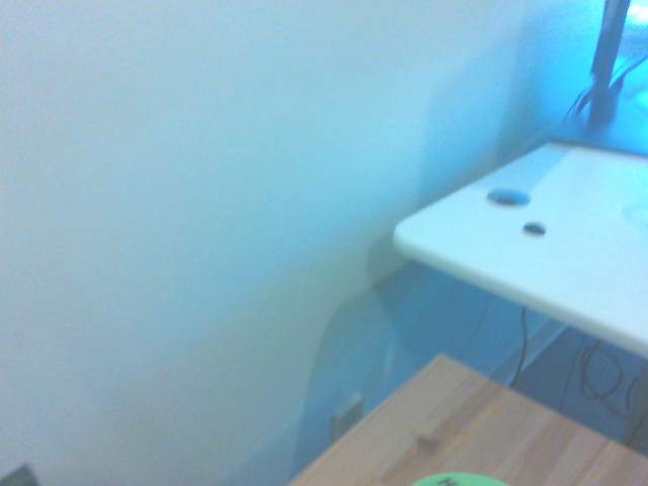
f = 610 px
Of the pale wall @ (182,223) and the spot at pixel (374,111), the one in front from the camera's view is the pale wall @ (182,223).
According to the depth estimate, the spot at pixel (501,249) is 88.2 cm from the camera.
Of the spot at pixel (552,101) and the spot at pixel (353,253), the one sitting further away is the spot at pixel (552,101).
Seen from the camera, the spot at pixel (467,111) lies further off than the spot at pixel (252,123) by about 38.3 cm.
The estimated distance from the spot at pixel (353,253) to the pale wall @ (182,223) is 37.0 cm.
